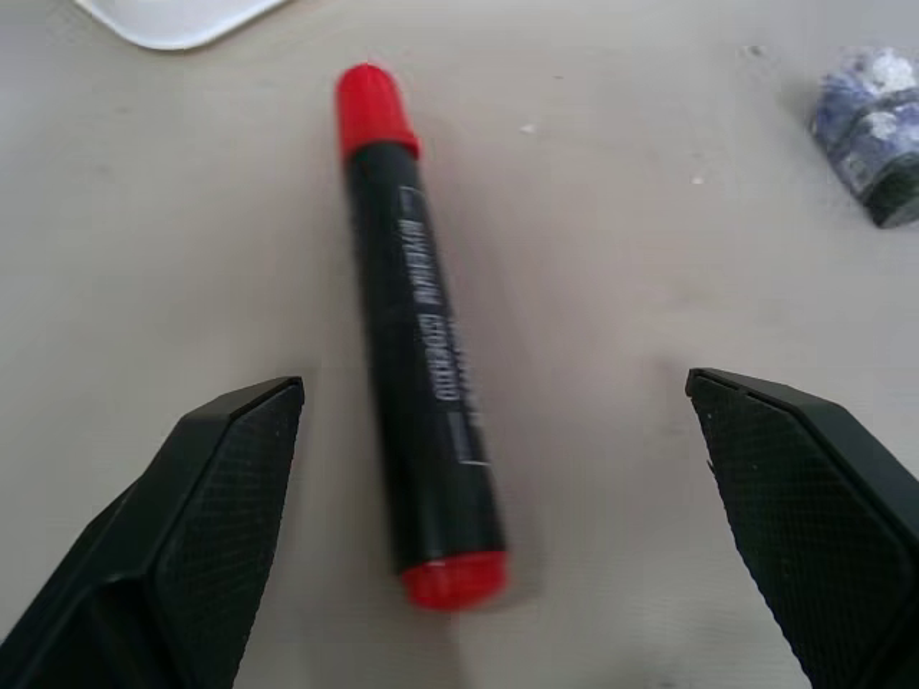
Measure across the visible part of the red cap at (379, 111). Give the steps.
Actual size ≈ 1.5 cm
Edges: (337, 115), (402, 109)
Size in the image = √((402 - 337)² + (115 - 109)²) = 65 px
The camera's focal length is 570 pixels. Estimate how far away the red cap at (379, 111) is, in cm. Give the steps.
Depth = focal length × actual size / size in the image = 570 × 1.5 / 65 = 13.2 cm
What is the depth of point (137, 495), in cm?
6.2
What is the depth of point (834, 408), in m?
0.073
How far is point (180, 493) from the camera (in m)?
0.061
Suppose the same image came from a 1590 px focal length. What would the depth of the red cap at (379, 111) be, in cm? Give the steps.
Depth = focal length × actual size / size in the image = 1590 × 1.5 / 65 = 36.7 cm
